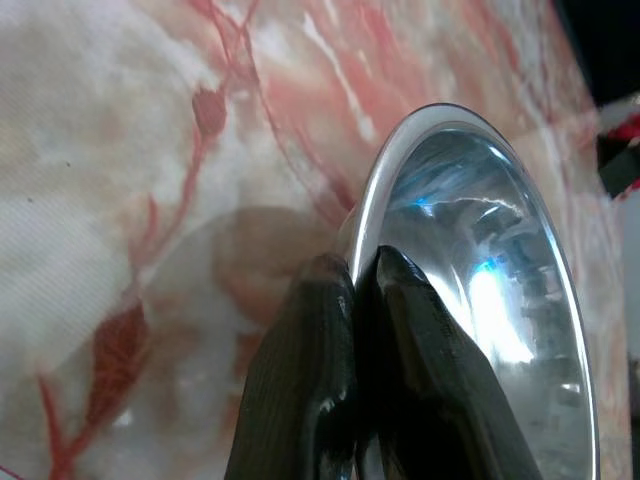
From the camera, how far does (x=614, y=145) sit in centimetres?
67.6

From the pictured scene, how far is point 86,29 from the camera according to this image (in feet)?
0.433

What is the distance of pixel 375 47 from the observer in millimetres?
254

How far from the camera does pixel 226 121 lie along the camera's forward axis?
0.535 ft

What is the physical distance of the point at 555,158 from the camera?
486mm

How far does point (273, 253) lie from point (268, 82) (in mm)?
80

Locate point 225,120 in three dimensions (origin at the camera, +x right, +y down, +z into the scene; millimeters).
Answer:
(-40, -49, 163)

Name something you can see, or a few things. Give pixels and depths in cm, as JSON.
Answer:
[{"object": "steel bowl", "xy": [500, 290], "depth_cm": 20.8}]

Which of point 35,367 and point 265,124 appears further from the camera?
point 265,124

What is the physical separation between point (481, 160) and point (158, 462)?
159mm

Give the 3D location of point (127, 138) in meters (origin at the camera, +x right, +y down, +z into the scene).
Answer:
(-0.066, -0.035, 0.134)

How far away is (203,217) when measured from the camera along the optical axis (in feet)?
0.482

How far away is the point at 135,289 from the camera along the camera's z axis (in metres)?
0.125

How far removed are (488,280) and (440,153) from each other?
0.274ft

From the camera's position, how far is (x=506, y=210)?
19.2cm

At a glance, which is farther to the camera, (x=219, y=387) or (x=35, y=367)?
(x=219, y=387)

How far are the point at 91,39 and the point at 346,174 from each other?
12.0cm
